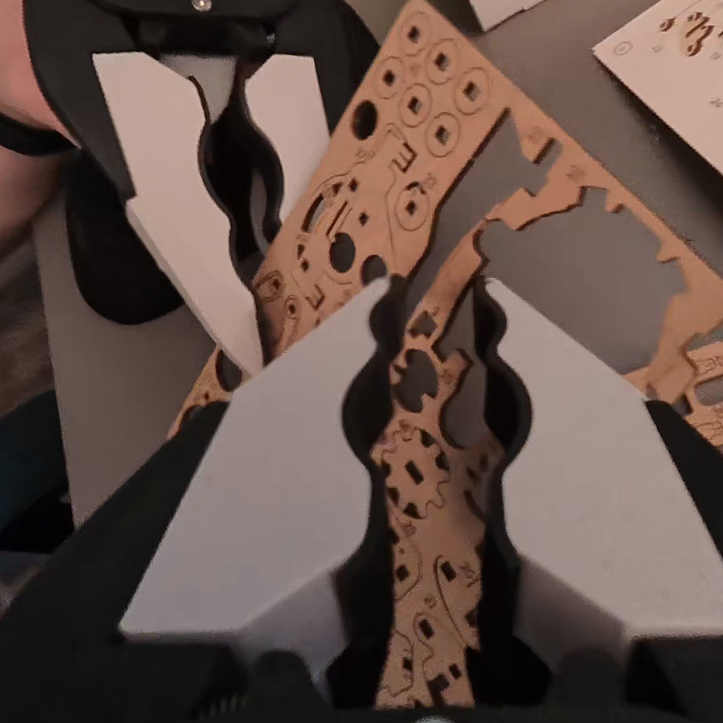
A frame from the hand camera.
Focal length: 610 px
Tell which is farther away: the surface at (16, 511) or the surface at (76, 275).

surface at (16, 511)

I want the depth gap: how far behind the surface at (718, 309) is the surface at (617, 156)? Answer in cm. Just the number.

9.9

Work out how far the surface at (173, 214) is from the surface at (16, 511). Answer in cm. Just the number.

38.6

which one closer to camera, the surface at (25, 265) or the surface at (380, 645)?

surface at (380, 645)

